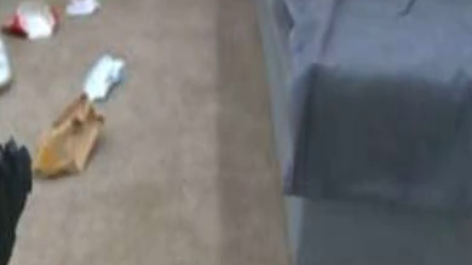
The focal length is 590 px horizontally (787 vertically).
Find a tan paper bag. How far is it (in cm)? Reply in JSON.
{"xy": [67, 143], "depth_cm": 113.2}
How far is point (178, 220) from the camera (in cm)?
104.6
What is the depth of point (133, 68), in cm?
150.7
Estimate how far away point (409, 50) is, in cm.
80.8
